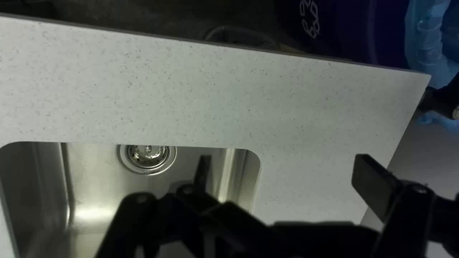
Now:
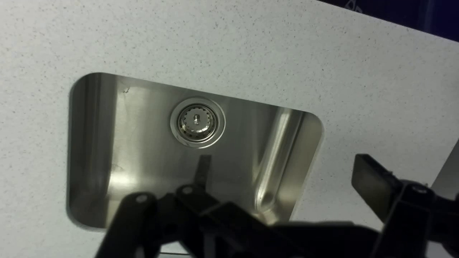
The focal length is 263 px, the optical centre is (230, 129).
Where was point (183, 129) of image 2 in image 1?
[135, 157]
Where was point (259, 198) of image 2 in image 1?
hidden
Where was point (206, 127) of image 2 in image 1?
[159, 153]
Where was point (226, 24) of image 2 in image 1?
[141, 81]
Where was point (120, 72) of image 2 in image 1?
[39, 138]
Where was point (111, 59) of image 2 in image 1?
[27, 128]
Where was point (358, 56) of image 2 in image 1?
[283, 94]
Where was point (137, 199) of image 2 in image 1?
on the gripper
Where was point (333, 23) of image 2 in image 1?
[252, 67]
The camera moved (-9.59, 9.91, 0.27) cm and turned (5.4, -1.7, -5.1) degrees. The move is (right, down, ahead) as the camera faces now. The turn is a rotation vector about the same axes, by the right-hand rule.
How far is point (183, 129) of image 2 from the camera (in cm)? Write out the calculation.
Same point in image 1: (135, 157)
Lens distortion: small
Corrected for the turn = (135, 157) rotated by (-5.4, 1.7, 5.1) degrees = (139, 174)
Shift in y = 174 - 129 = 45 px
Pixels from centre = 174 - 129 = 45 px
Depth = (focal length · move down - pixels from centre · move ahead) / shift = (263 · 9.91 - 45 · 0.27) / 45 = (2606.33 - 12.15) / 45 = 2594.18 / 45 = 57.6 cm
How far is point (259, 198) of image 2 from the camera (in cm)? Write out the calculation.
Same point in image 1: hidden, so can't triangulate
Depth by eye ≈ 62.0 cm
